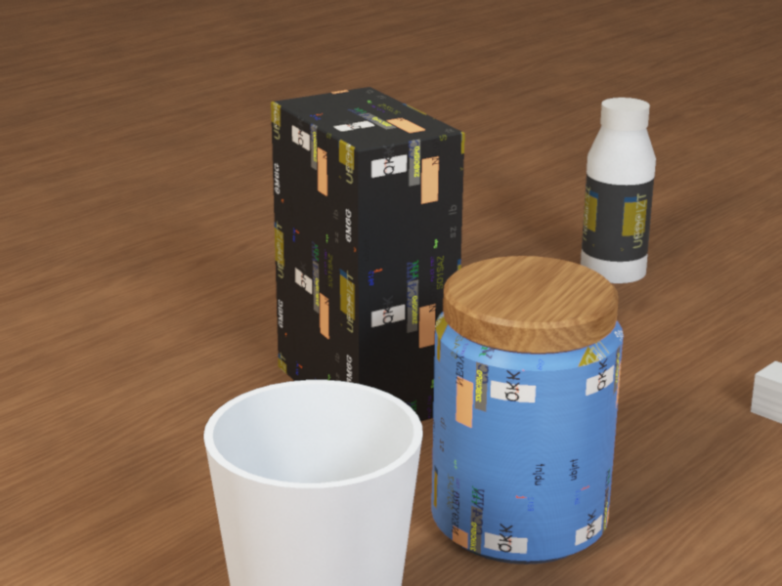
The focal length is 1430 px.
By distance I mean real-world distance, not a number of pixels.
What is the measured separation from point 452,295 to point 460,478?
82 millimetres

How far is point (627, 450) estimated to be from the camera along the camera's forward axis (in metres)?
0.735

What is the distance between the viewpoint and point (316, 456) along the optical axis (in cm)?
56.7

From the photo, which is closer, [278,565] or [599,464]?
[278,565]

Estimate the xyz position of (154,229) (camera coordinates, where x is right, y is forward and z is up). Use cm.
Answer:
(-16.8, 101.7, 4.6)

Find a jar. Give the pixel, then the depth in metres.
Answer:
(525, 407), 0.603 metres

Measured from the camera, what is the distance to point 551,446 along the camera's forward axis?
2.006ft

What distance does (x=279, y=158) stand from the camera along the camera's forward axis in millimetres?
760

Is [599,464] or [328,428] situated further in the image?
[599,464]

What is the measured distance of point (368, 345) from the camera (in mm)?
724

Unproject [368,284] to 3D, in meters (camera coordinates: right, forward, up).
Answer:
(-0.011, 0.711, 0.004)

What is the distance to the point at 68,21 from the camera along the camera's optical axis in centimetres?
159.6

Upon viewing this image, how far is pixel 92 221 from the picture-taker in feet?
3.381

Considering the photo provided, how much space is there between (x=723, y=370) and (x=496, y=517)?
0.808ft

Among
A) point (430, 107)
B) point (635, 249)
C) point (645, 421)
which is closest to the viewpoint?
point (645, 421)

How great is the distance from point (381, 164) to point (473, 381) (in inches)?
5.30

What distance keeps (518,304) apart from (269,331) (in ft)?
0.935

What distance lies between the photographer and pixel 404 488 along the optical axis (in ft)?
1.679
